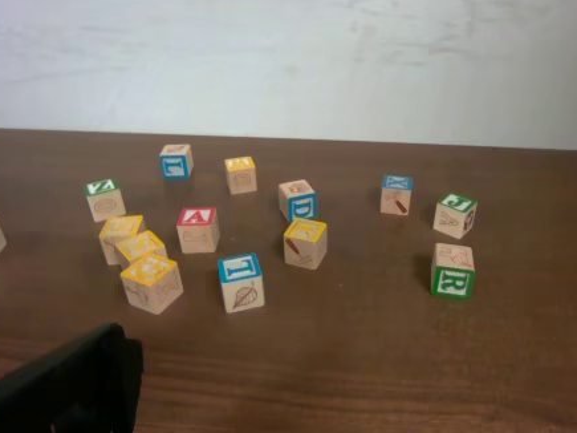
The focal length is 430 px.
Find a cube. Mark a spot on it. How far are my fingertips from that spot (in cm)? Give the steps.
Where the fingertips would meet: at (338, 350), depth: about 9.5 cm
Cube: at (242, 280), depth: about 32.1 cm
Ahead = object depth - fingertip depth = 32.1 - 9.5 = 22.6 cm
Right of the fingertips: about -7.2 cm
Down from the fingertips: about 3.1 cm
Distance = sqrt(ahead^2 + right^2 + down^2) = sqrt(22.6^2 + (-7.2)^2 + 3.1^2) = 23.9 cm
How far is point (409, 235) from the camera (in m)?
0.426
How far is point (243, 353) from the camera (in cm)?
29.9
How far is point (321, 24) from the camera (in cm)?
54.7
